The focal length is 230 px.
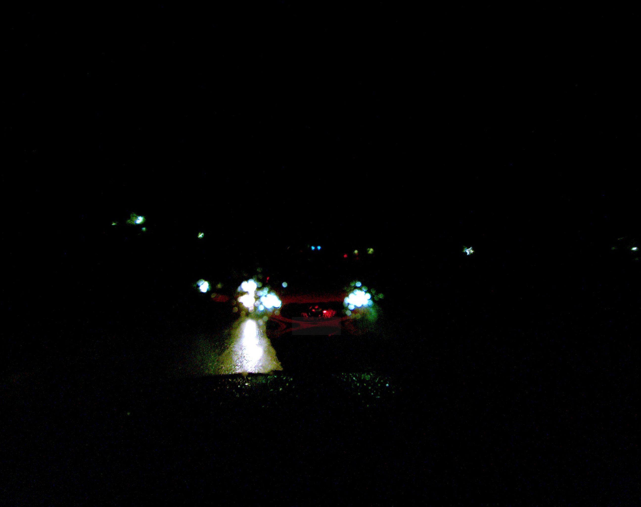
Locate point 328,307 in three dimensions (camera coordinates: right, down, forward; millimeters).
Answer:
(94, 757, 3346)

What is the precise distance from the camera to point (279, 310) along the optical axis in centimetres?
334

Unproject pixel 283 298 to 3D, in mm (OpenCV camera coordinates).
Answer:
(-635, 693, 3693)

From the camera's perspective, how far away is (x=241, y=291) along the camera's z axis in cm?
587

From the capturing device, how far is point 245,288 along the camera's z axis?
5.93 meters

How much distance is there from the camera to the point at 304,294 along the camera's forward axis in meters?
3.72

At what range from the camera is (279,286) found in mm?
4364

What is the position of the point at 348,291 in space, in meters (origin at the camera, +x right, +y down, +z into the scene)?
(0.46, 0.63, 3.95)

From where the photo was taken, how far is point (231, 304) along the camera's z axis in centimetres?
569

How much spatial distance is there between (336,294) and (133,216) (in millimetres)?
75384

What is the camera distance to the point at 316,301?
3.47 metres

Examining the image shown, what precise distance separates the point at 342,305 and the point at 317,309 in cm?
40

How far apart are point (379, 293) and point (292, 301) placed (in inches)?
242

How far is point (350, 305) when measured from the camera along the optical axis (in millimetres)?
3477

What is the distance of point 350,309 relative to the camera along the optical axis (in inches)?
132
